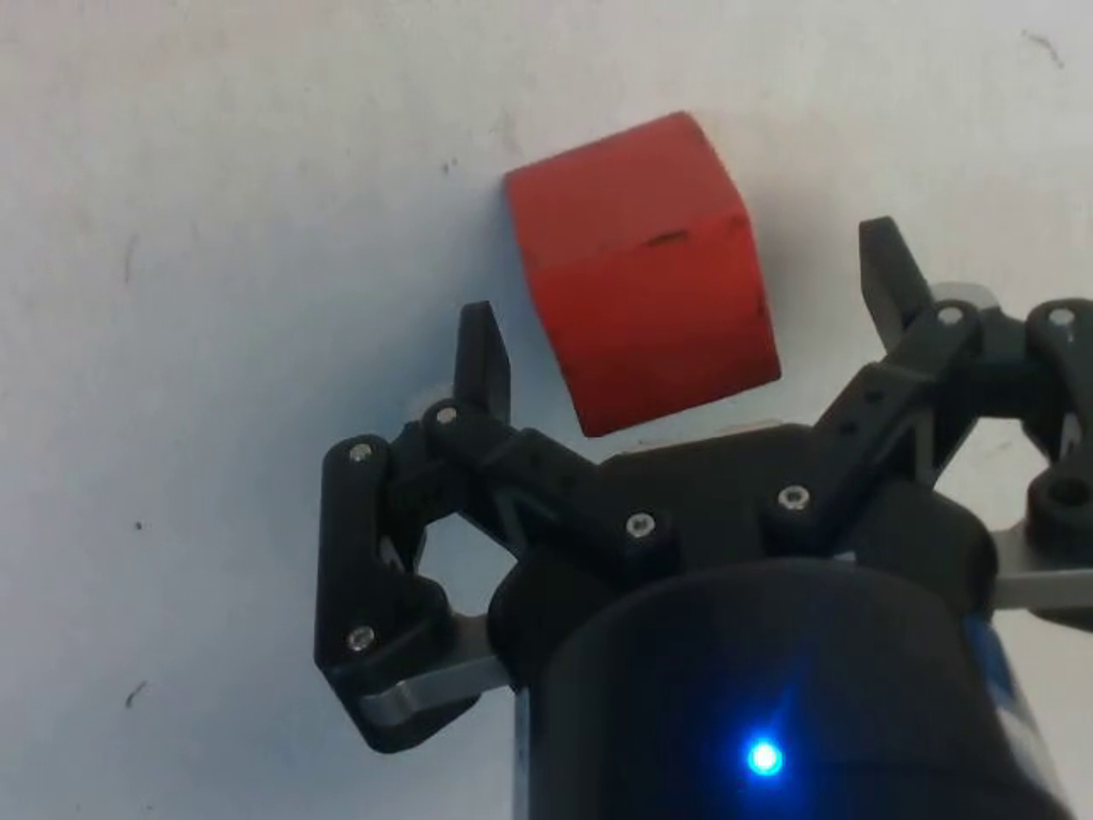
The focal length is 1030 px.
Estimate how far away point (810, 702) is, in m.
0.10
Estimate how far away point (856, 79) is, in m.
0.25
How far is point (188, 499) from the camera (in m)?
0.31
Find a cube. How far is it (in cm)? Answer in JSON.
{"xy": [641, 272], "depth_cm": 21.7}
